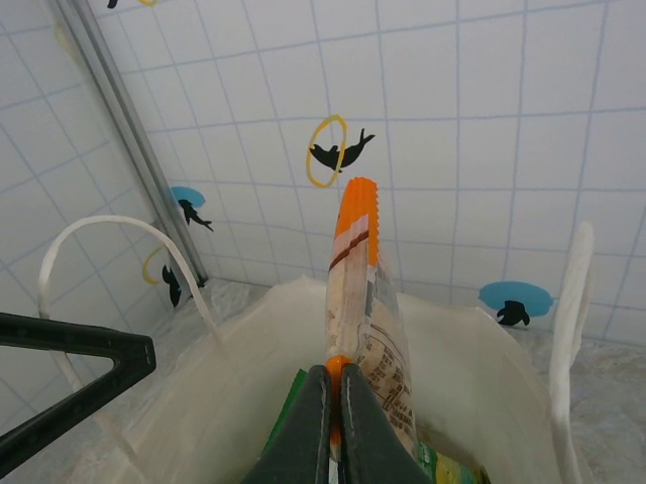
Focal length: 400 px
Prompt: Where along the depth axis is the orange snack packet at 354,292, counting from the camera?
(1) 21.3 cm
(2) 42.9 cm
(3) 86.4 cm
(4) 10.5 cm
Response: (4) 10.5 cm

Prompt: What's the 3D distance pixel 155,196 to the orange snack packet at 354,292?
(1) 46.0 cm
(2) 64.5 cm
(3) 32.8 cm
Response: (2) 64.5 cm

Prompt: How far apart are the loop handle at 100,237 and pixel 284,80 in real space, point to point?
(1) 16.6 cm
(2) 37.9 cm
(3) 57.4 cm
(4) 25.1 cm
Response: (2) 37.9 cm

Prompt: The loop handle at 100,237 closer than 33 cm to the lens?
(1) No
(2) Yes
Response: (1) No

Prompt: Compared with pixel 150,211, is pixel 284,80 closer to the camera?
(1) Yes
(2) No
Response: (1) Yes

